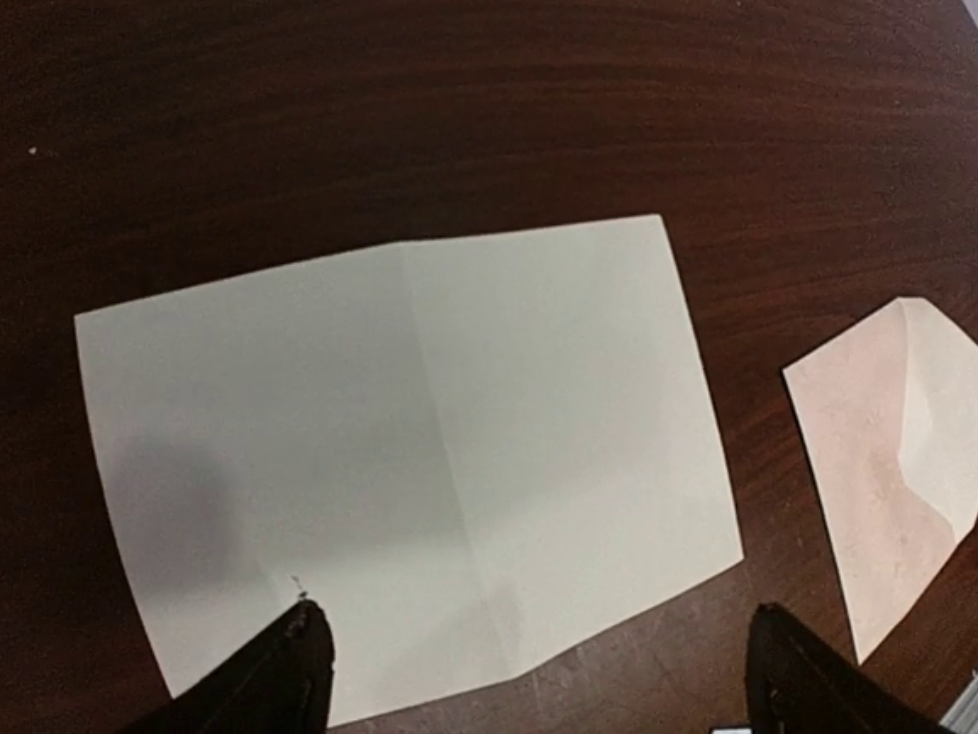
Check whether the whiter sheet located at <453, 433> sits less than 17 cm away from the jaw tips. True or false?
True.
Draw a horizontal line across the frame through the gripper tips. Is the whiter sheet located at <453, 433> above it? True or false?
True.
